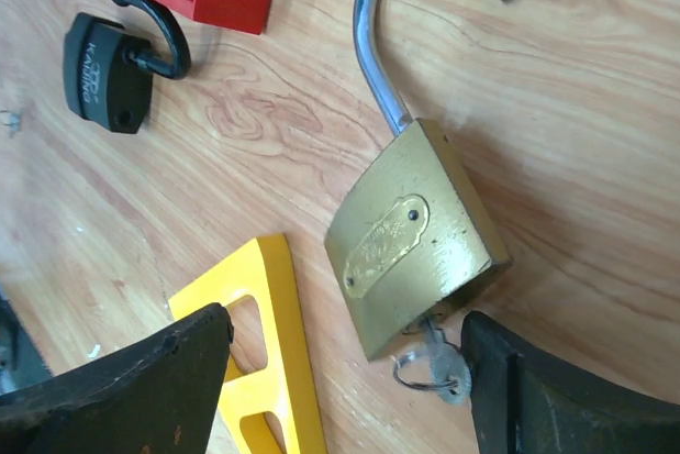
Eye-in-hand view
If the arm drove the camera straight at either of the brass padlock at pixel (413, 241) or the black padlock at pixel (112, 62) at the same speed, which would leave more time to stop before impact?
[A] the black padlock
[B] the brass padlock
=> A
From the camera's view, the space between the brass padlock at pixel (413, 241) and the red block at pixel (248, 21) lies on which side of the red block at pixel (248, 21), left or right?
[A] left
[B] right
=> B
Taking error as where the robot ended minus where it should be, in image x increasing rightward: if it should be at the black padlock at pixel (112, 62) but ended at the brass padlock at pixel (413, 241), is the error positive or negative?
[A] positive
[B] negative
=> A
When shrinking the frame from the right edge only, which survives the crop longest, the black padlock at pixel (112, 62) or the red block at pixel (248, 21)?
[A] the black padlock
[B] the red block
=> A
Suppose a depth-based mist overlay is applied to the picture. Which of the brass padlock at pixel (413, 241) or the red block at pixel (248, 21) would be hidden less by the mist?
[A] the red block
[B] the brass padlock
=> B
